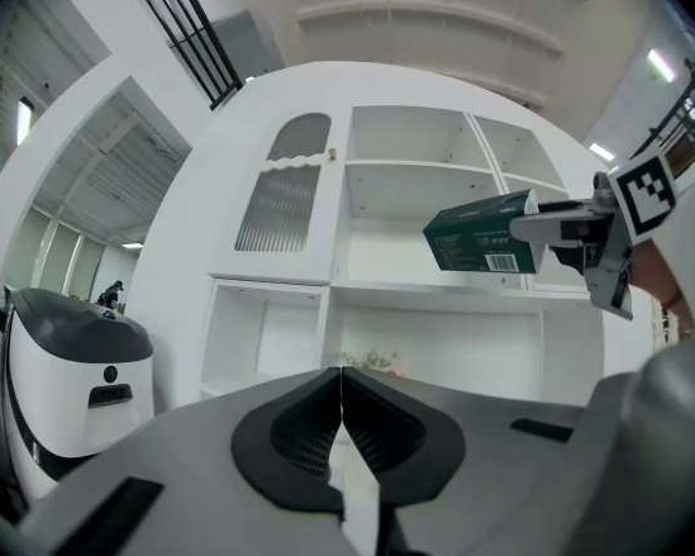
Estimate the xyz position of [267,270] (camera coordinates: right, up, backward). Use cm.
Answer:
(-16.1, 1.5, -36.8)

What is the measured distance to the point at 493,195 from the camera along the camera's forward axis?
1.330ft

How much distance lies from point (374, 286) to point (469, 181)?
40.2 cm

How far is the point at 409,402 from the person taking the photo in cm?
6.7

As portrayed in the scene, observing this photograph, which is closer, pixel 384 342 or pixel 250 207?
pixel 250 207

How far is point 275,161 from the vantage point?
465 mm

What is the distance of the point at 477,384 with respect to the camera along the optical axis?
0.474m

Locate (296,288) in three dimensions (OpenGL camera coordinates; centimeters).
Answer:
(-9.9, -2.0, -36.5)

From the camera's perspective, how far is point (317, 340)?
331 millimetres

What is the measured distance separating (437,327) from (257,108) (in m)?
1.818

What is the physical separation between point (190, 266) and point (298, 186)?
26.79 inches

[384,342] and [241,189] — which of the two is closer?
[241,189]

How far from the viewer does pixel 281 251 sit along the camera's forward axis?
379 mm

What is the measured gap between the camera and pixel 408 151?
0.687 metres

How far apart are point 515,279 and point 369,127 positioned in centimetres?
68.0

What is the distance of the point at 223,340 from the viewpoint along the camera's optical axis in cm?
40.7

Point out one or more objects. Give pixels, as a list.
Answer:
- pack [479, 234]

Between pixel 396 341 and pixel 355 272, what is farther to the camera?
pixel 355 272
